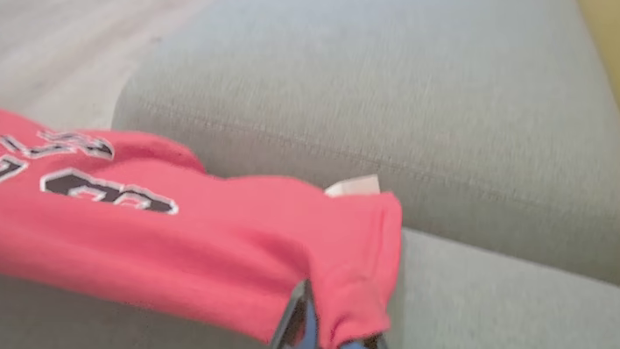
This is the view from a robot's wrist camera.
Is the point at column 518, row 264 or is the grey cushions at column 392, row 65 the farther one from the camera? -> the grey cushions at column 392, row 65
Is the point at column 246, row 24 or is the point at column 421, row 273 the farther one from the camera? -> the point at column 246, row 24
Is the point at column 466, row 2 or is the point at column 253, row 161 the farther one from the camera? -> the point at column 466, row 2
